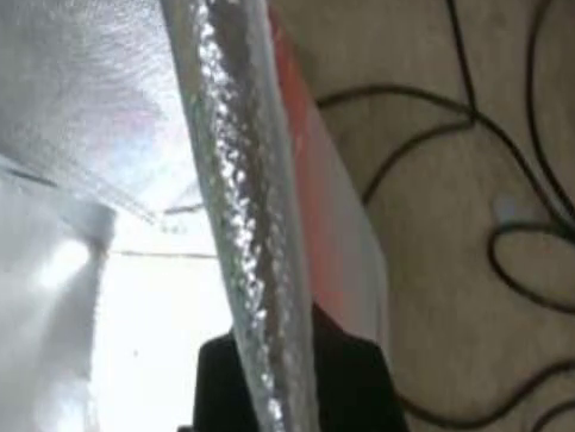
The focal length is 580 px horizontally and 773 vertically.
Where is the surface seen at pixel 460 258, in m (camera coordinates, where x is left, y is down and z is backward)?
(-0.167, 0.033, -0.582)

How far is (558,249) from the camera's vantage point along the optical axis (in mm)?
624

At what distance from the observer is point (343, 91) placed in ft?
2.027

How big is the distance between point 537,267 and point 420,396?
18.0 cm

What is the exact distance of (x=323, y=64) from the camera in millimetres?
625

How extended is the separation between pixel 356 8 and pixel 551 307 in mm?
312

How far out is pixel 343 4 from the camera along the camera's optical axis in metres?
0.662

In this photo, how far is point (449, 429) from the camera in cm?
51.0

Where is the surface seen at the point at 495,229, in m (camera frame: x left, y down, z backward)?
(-0.209, 0.012, -0.608)

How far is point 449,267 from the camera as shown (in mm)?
575

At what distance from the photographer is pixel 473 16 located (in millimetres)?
709

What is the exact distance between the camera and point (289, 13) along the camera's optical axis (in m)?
0.637

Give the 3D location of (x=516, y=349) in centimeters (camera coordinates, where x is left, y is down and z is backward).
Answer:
(-21.5, 9.6, -56.0)

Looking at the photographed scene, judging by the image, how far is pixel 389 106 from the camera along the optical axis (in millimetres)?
629
